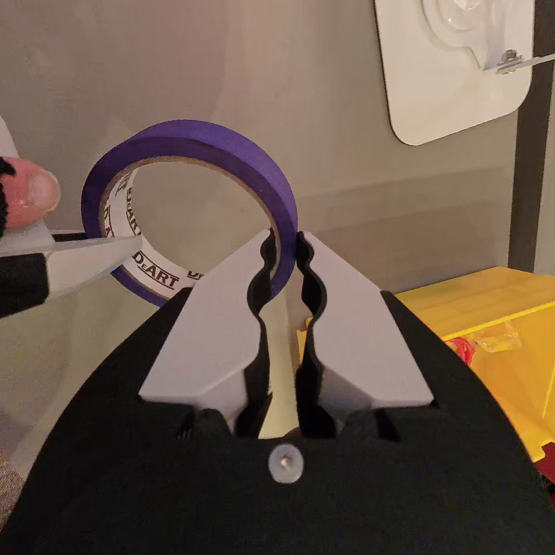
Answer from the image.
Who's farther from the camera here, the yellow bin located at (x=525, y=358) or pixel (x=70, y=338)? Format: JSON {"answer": "yellow bin located at (x=525, y=358)"}
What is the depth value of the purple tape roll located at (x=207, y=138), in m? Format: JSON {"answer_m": 0.105}
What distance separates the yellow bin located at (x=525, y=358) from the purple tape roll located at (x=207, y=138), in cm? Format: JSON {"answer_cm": 44.9}
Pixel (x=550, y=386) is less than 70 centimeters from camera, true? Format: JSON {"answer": true}
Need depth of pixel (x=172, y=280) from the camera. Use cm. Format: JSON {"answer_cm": 16.5}
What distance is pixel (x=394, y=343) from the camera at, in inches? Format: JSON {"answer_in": 3.0}
